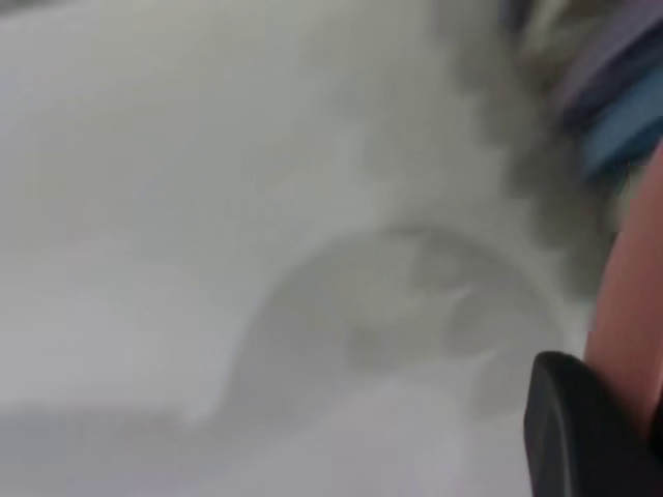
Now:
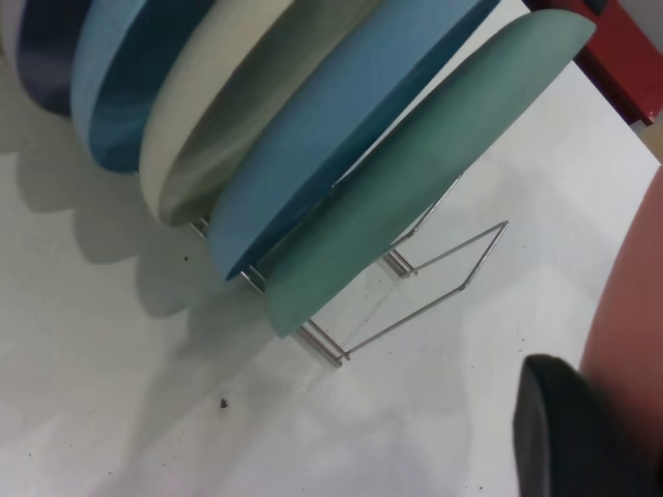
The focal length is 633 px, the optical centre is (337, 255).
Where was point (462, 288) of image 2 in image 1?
out of view
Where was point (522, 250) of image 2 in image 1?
out of view
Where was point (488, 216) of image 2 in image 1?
out of view
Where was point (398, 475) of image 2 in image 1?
out of view
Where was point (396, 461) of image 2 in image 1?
out of view
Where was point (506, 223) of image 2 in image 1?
out of view
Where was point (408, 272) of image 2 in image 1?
out of view
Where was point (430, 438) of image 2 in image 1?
out of view
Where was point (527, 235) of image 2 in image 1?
out of view
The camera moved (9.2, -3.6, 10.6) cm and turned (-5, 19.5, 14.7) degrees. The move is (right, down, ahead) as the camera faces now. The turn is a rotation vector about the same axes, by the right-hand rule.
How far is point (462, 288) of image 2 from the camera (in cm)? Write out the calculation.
Same point in image 1: out of view, so can't triangulate
Depth ≈ 41.3 cm
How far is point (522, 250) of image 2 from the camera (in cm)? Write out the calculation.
Same point in image 1: out of view, so can't triangulate
Depth ≈ 46.1 cm
